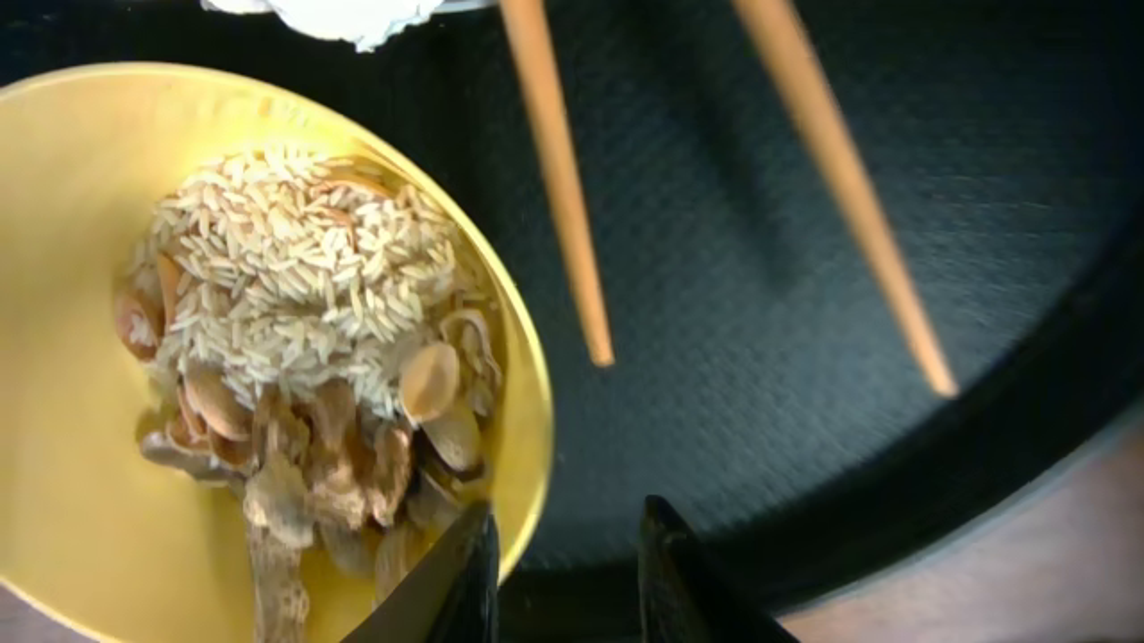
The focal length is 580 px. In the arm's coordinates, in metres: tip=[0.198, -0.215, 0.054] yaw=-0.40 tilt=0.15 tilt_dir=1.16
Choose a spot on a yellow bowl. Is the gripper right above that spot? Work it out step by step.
Yellow bowl: at (72, 356)
Spot straight below the gripper: (569, 379)
Gap right in the picture ≈ -0.118 m
Gap up in the picture ≈ 0.011 m
Picture right, in the arm's axes = (cos(yaw), sin(yaw)) = (cos(-0.40), sin(-0.40)) = (0.921, -0.389)
Picture up, in the arm's axes = (-sin(yaw), cos(yaw)) = (0.389, 0.921)
Move = gap right × picture right + gap up × picture up = -0.118 × (0.921, -0.389) + 0.011 × (0.389, 0.921) = (-0.104, 0.056) m
Goal = tip + move = (0.198, -0.215) + (-0.104, 0.056) = (0.094, -0.159) m
Length of the move = √((-0.104)² + 0.056²) = 0.118 m
Lined up (within 0.02 m)? 0.118 ≥ 0.02, so no
